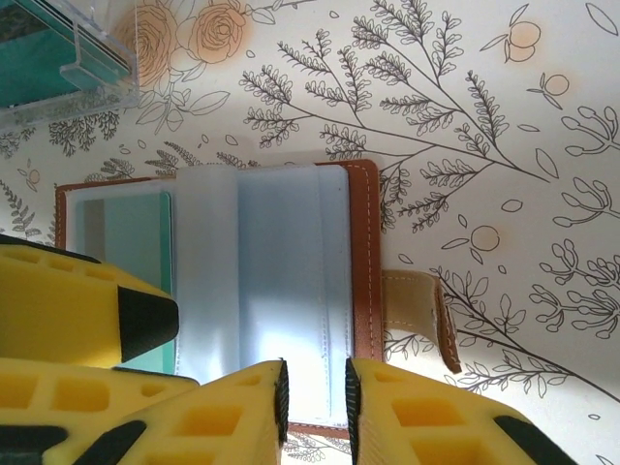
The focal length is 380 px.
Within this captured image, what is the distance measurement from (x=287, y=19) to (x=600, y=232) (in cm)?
13.8

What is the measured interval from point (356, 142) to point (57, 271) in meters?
0.112

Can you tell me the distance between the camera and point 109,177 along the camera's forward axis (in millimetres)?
182

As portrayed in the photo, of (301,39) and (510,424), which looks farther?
(301,39)

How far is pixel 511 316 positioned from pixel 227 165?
118mm

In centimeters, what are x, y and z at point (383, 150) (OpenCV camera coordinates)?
(2.6, -3.0, 14.0)

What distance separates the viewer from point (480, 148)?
13.0 cm

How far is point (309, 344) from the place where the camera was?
0.140m

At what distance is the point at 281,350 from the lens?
0.144 metres

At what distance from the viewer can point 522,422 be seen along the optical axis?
0.061 metres

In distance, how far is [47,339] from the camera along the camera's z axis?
0.121 m

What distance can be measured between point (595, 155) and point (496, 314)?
60 mm

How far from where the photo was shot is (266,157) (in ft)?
0.510

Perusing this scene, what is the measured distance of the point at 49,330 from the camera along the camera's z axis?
0.395ft

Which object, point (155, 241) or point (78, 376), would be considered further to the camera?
point (155, 241)

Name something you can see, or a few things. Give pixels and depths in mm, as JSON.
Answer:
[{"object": "green card", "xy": [137, 243], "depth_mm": 163}]

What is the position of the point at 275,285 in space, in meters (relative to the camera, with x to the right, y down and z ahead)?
(-0.014, 0.020, 0.145)

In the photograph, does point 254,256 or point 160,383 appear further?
point 254,256
